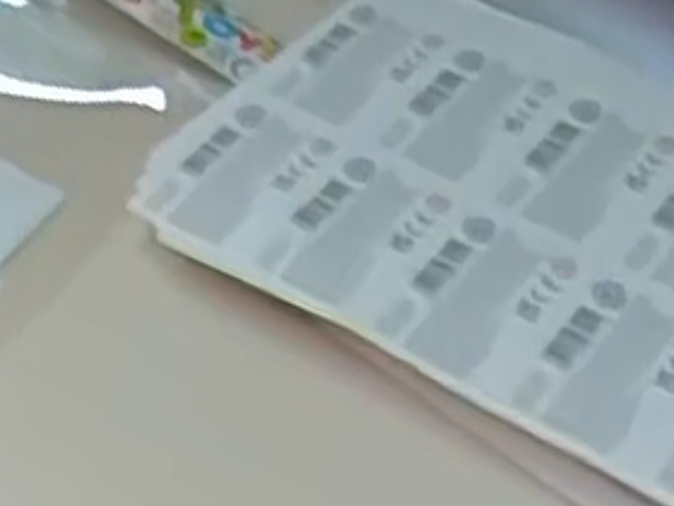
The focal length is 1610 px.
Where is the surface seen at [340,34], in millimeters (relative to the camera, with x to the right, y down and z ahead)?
(1, -69, 511)

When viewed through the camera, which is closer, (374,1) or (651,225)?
(651,225)

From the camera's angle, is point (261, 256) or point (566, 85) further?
point (566, 85)

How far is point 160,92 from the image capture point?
1.707 ft

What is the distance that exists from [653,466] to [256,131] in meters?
0.154

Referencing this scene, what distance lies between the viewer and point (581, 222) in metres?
0.456

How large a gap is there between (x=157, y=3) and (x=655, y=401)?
0.704ft

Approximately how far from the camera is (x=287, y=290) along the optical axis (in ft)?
1.436

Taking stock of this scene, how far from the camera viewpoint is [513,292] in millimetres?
438

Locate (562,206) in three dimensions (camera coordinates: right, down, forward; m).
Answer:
(0.063, -0.013, 0.459)

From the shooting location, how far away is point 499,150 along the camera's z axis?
0.474 meters

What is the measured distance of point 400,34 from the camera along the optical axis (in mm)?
512

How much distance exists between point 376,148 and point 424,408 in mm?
83

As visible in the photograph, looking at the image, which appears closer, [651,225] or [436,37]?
[651,225]

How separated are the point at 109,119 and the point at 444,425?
0.527ft

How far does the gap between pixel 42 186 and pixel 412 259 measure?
12.2 centimetres

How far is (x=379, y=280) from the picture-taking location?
43.9 cm

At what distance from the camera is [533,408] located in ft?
1.337

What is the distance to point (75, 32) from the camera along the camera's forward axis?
0.520 metres

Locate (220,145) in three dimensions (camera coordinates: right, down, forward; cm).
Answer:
(-3.4, -3.1, 47.3)

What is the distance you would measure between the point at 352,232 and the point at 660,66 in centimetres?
11.9
